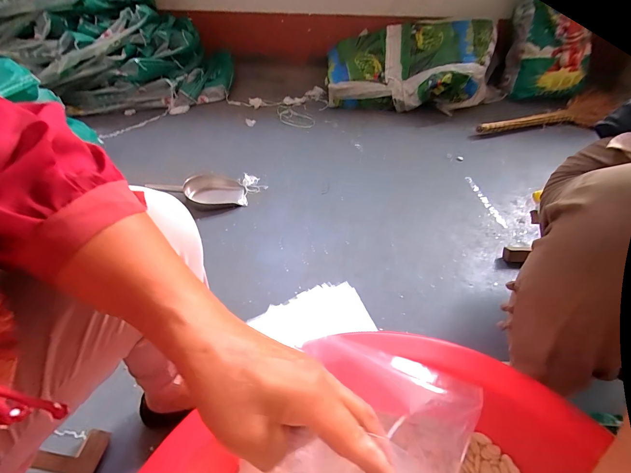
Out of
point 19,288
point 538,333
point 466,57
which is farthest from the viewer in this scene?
point 466,57

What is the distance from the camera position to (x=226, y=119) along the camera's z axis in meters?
1.361

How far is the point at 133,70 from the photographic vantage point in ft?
3.928

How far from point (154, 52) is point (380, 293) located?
1.275 meters

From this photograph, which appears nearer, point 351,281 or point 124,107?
point 351,281

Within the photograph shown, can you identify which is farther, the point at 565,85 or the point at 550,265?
the point at 565,85

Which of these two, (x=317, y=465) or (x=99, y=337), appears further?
(x=317, y=465)

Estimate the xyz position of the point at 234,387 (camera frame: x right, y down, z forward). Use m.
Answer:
(-0.040, 0.075, 0.154)

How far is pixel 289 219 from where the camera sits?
0.925m

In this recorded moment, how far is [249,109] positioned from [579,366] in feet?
4.498

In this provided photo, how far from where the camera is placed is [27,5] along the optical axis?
1.073 m

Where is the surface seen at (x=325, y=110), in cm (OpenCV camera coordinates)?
(4.4, -56.0, 138.6)

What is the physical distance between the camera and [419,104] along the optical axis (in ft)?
4.166

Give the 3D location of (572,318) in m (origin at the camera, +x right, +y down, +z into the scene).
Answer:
(0.283, 0.090, 0.342)

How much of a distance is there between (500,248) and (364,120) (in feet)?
2.478

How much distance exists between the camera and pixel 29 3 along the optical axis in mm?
1074

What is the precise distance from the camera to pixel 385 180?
105.4cm

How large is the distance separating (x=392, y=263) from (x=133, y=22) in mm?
1326

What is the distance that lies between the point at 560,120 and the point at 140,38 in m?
1.674

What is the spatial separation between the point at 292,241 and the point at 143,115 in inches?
38.63

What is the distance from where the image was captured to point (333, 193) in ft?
3.365

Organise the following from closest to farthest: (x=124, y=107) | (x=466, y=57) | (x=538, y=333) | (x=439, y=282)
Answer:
(x=538, y=333) → (x=439, y=282) → (x=466, y=57) → (x=124, y=107)

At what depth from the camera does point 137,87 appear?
4.132 feet
